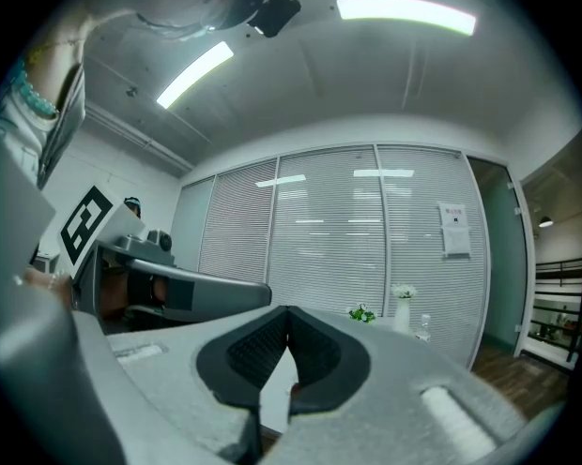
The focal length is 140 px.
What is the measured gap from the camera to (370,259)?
3.667 feet

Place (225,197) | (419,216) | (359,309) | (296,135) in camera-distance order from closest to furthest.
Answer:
(359,309) → (419,216) → (296,135) → (225,197)

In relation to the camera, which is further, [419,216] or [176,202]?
[176,202]

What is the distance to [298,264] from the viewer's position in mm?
1325

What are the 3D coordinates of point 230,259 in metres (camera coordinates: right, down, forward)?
(-0.735, 0.325, 1.615)

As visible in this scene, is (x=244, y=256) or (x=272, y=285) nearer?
(x=272, y=285)

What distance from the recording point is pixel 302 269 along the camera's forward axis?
1302 millimetres

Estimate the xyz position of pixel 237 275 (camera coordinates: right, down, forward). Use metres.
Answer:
(-0.625, 0.496, 1.535)

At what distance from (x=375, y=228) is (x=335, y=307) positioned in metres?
0.789

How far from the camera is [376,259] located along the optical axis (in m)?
1.098

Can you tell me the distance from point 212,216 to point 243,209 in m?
0.584

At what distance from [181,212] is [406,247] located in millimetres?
3380

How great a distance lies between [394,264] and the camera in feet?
3.369

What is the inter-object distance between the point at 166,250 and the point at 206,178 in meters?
2.648

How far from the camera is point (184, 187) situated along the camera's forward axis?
8.097 ft

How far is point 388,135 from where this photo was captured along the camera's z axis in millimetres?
1267

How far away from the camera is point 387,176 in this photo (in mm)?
1201

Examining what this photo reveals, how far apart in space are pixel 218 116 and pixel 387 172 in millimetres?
2957

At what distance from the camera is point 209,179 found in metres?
2.159

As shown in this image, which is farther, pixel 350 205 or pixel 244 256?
pixel 244 256

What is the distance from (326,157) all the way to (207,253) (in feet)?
6.447

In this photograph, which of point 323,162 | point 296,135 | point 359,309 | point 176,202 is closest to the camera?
point 359,309

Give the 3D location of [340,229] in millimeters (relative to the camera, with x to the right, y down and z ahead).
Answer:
(457, -31, 1267)
